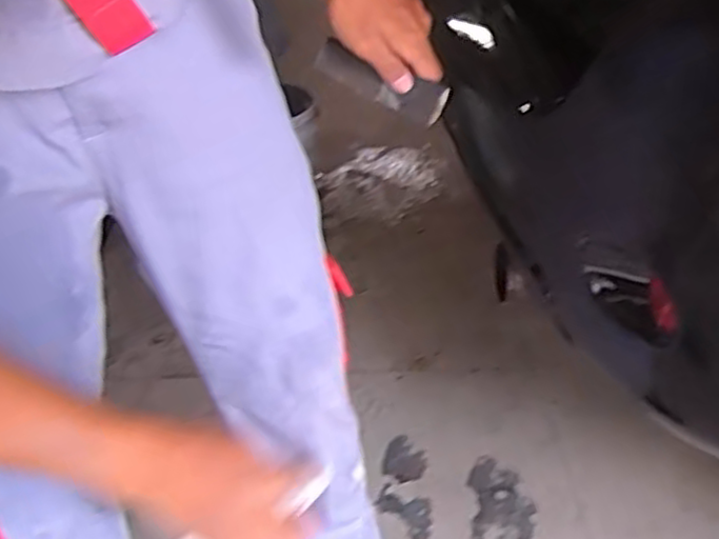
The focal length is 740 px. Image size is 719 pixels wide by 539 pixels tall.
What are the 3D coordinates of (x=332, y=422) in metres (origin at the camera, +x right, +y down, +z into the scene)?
(-0.027, 0.152, 0.730)

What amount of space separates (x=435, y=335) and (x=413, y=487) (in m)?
0.44

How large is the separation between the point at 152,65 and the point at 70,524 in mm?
372

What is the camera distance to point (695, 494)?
1199 millimetres

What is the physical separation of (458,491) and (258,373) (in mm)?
630

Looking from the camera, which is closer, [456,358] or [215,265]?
[215,265]

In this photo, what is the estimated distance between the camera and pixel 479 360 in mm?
1502

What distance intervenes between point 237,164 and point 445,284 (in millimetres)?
1174

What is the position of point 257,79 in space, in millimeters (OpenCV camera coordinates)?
(-83, -154, 593)

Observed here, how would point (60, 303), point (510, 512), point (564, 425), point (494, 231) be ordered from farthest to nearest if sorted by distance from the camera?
point (494, 231) → point (564, 425) → point (510, 512) → point (60, 303)

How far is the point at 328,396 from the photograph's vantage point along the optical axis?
2.293ft

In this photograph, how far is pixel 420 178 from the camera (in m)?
2.28

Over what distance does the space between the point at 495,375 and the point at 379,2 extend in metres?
1.00

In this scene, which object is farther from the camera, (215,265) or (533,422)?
(533,422)

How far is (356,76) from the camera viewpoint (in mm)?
641

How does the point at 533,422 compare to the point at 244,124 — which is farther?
the point at 533,422

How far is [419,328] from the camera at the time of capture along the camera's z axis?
1588mm

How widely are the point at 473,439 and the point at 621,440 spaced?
25.3cm

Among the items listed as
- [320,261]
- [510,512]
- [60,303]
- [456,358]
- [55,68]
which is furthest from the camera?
[456,358]

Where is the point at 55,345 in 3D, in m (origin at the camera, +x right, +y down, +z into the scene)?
(-0.234, 0.059, 0.559)

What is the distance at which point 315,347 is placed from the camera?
67.2 centimetres

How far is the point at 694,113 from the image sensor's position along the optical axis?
567 millimetres

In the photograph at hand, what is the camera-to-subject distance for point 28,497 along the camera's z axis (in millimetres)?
560
